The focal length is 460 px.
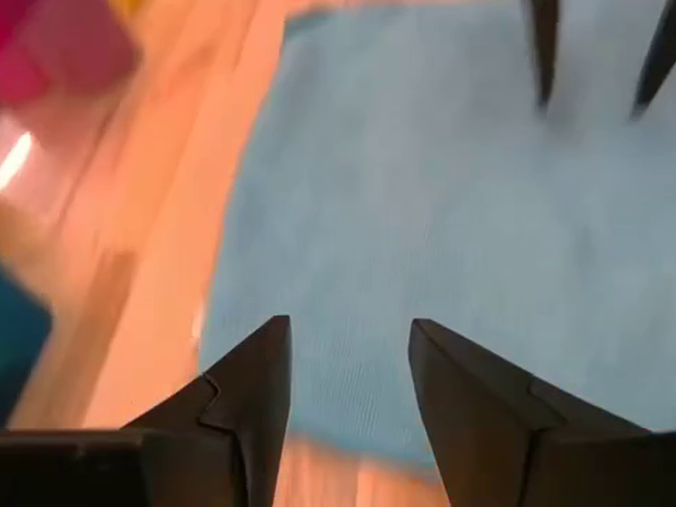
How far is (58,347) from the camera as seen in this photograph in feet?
0.782

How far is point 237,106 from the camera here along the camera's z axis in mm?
312

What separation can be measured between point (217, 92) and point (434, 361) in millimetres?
294

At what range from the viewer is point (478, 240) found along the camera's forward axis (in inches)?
8.44

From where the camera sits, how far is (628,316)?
0.182 m

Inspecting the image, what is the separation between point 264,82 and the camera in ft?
1.046

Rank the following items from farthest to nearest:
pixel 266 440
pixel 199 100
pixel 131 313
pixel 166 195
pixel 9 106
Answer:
pixel 9 106
pixel 199 100
pixel 166 195
pixel 131 313
pixel 266 440

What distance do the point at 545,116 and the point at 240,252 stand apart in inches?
6.96

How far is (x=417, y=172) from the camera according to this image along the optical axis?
24.4cm

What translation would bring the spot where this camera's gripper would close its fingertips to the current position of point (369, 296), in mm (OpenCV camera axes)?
(10, 0, 102)

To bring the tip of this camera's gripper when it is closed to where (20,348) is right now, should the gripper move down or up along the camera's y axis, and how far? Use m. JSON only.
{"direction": "down", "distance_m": 0.029}

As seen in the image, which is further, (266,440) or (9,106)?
(9,106)

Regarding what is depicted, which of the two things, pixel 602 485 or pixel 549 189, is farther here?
pixel 549 189

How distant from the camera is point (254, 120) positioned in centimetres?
29.9

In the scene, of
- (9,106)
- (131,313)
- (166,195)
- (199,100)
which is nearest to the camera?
(131,313)

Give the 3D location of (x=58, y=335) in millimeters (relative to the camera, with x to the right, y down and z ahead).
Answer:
(-155, 46, 242)

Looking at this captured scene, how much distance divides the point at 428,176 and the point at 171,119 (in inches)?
7.70

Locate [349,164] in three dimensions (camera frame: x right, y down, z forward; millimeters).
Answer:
(6, -50, 259)

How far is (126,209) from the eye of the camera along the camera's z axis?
28.3 cm

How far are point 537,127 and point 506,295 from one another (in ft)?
0.325

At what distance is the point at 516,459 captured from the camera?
0.063 meters

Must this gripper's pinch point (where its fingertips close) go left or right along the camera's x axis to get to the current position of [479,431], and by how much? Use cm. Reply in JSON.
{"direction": "right", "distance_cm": 1.8}

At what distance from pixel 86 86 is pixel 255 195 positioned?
203 mm

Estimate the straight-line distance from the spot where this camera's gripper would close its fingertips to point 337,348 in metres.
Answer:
0.095

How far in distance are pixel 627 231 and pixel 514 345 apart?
2.84 inches

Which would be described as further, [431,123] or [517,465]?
[431,123]

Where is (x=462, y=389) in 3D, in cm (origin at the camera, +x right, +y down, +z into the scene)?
(2.1, 2.3, 7.8)
